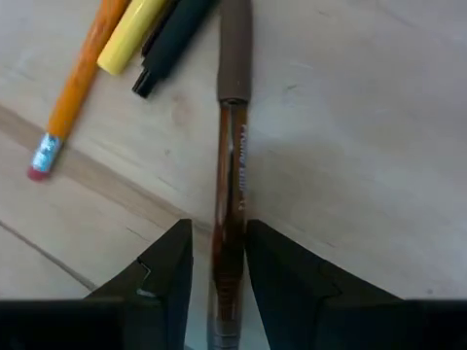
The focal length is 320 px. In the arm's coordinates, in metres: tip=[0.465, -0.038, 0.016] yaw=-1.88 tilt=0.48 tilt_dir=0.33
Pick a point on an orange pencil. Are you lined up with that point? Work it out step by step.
Orange pencil: pixel (77, 83)
Where the gripper would land: (220, 232)
Error right in the image ≈ -0.052 m
Error up in the image ≈ 0.056 m
Image right, in the arm's axes = (cos(yaw), sin(yaw)) = (cos(-1.88), sin(-1.88)) = (-0.304, -0.953)
Image up, in the arm's axes = (-sin(yaw), cos(yaw)) = (0.953, -0.304)
Move = error right · image right + error up · image up = -0.052 · (-0.304, -0.953) + 0.056 · (0.953, -0.304) = (0.069, 0.033) m
New position = tip + move = (0.465, -0.038) + (0.069, 0.033) = (0.534, -0.005) m
Length of the move = √(0.069² + 0.033²) = 0.076 m
Lined up (within 0.02 m)? 0.076 ≥ 0.02, so no
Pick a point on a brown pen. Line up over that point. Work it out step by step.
Brown pen: pixel (232, 166)
Where the gripper would land: (220, 232)
Error right in the image ≈ 0.005 m
Error up in the image ≈ 0.024 m
Image right, in the arm's axes = (cos(yaw), sin(yaw)) = (cos(-1.88), sin(-1.88)) = (-0.304, -0.953)
Image up, in the arm's axes = (-sin(yaw), cos(yaw)) = (0.953, -0.304)
Move = error right · image right + error up · image up = 0.005 · (-0.304, -0.953) + 0.024 · (0.953, -0.304) = (0.021, -0.012) m
New position = tip + move = (0.465, -0.038) + (0.021, -0.012) = (0.486, -0.050) m
Length of the move = √(0.021² + (-0.012)²) = 0.024 m
Already lined up (within 0.02 m)? 0.024 ≥ 0.02, so no
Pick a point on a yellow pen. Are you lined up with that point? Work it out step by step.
Yellow pen: pixel (132, 35)
Where the gripper would land: (220, 232)
Error right in the image ≈ -0.029 m
Error up in the image ≈ 0.071 m
Image right, in the arm's axes = (cos(yaw), sin(yaw)) = (cos(-1.88), sin(-1.88)) = (-0.304, -0.953)
Image up, in the arm's axes = (-sin(yaw), cos(yaw)) = (0.953, -0.304)
Move = error right · image right + error up · image up = -0.029 · (-0.304, -0.953) + 0.071 · (0.953, -0.304) = (0.076, 0.006) m
New position = tip + move = (0.465, -0.038) + (0.076, 0.006) = (0.541, -0.032) m
Length of the move = √(0.076² + 0.006²) = 0.076 m
Lined up (within 0.02 m)? 0.076 ≥ 0.02, so no
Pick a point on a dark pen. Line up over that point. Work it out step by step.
Dark pen: pixel (173, 44)
Where the gripper would land: (220, 232)
Error right in the image ≈ -0.015 m
Error up in the image ≈ 0.066 m
Image right, in the arm's axes = (cos(yaw), sin(yaw)) = (cos(-1.88), sin(-1.88)) = (-0.304, -0.953)
Image up, in the arm's axes = (-sin(yaw), cos(yaw)) = (0.953, -0.304)
Move = error right · image right + error up · image up = -0.015 · (-0.304, -0.953) + 0.066 · (0.953, -0.304) = (0.067, -0.006) m
New position = tip + move = (0.465, -0.038) + (0.067, -0.006) = (0.532, -0.044) m
Length of the move = √(0.067² + (-0.006)²) = 0.067 m
Already lined up (within 0.02 m)? 0.067 ≥ 0.02, so no
